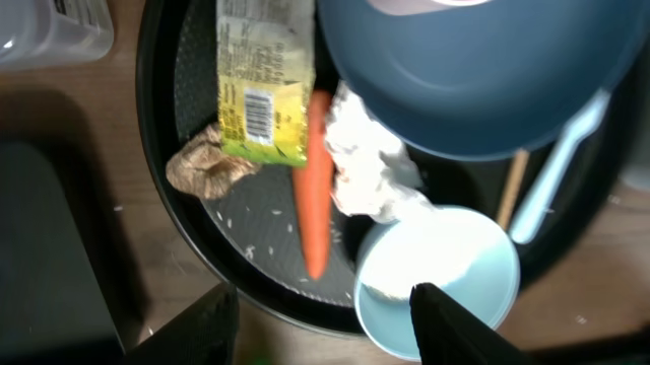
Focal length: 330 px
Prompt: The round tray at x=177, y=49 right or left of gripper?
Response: Left.

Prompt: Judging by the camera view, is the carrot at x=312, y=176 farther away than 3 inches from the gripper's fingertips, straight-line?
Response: Yep.

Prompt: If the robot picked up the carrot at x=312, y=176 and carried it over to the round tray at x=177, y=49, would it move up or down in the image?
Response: Up.

